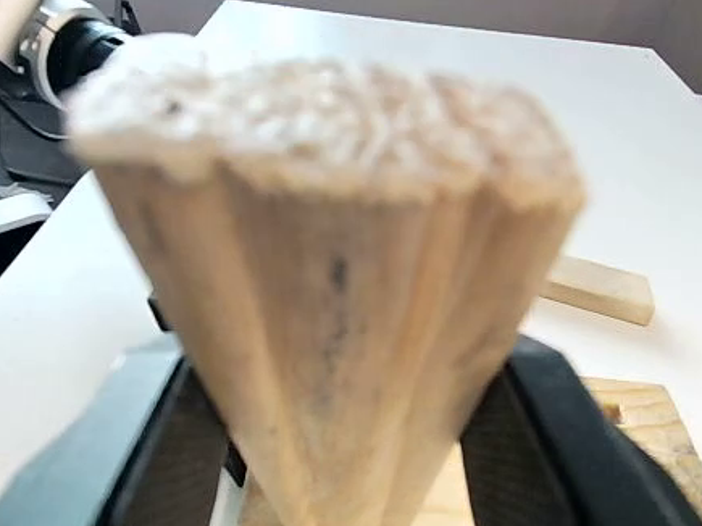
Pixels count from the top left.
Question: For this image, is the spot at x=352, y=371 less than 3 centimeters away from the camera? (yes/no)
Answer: no

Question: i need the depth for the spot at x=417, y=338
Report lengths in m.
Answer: 0.062

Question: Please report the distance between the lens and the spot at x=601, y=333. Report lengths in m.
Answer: 0.320

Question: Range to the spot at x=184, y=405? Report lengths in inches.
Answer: 2.6

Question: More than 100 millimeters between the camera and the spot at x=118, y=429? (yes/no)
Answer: no

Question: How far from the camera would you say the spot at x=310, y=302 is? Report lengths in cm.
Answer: 5.8

